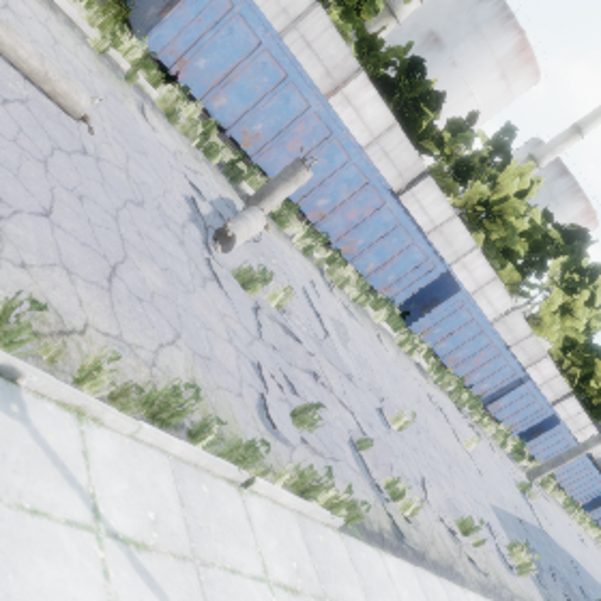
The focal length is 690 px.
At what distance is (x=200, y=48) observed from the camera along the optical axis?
48.8 feet

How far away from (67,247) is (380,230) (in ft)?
47.6

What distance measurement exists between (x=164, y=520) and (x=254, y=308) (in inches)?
225

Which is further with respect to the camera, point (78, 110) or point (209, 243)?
point (209, 243)

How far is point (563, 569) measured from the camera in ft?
70.2

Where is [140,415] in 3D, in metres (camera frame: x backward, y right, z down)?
(-5.62, -1.36, 0.99)

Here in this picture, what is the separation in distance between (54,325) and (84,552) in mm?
2047

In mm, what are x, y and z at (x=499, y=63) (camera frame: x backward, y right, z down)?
(-64151, 16715, -19753)

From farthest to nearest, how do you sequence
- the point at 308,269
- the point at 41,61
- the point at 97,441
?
1. the point at 308,269
2. the point at 41,61
3. the point at 97,441

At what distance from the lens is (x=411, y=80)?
30785 mm

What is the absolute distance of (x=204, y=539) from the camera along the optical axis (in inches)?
206

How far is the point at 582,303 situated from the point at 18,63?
40.7 meters

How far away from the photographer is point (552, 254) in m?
45.5

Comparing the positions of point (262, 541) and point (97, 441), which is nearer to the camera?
point (97, 441)

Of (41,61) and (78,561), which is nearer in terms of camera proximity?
(78,561)

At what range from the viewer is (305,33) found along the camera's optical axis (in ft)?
75.8

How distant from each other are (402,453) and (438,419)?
20.6ft

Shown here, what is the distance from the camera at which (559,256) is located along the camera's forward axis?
148 ft

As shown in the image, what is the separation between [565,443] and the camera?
34333 millimetres

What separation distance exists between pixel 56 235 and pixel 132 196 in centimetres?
258

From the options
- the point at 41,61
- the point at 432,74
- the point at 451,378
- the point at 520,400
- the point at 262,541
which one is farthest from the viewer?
the point at 432,74

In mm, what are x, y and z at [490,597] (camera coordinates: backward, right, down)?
(-11671, 3294, 5221)

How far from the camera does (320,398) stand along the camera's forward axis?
10463 mm
